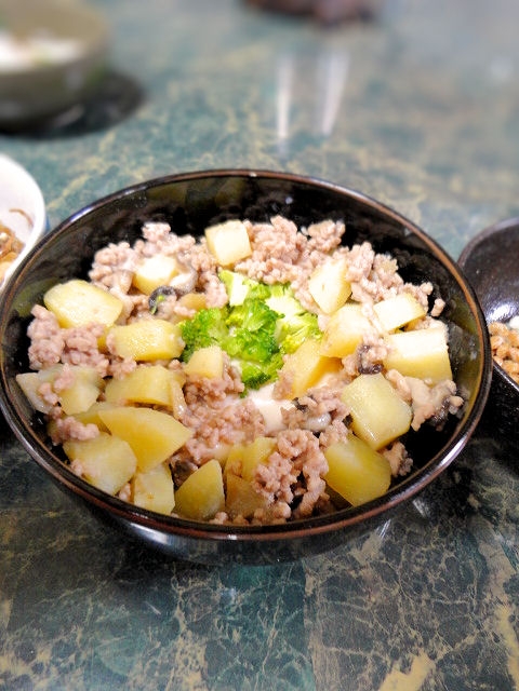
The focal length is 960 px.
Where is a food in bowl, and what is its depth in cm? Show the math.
Location: (240, 370)
Opposite edges: (16, 377), (451, 370)
Size in pixels = √((451 - 16)² + (377 - 370)²) = 435 px
Real size ≈ 15.1 cm
Distance = focal length · real size / size in pixels = 960 · 15.1 / 435 = 33.3 cm
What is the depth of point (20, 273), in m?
0.328
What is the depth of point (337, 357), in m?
0.341
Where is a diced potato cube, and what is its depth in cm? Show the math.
Location: (146, 433)
Opposite edges: (100, 412), (180, 447)
Size in pixels = √((180 - 100)² + (447 - 412)²) = 87 px
Real size ≈ 2.8 cm
Distance = focal length · real size / size in pixels = 960 · 2.8 / 87 = 30.9 cm
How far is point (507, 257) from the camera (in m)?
0.397
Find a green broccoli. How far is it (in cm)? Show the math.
Location: (252, 327)
Opposite edges: (181, 329), (317, 325)
Size in pixels = √((317 - 181)² + (329 - 325)²) = 136 px
Real size ≈ 5.0 cm
Distance = focal length · real size / size in pixels = 960 · 5.0 / 136 = 35.3 cm
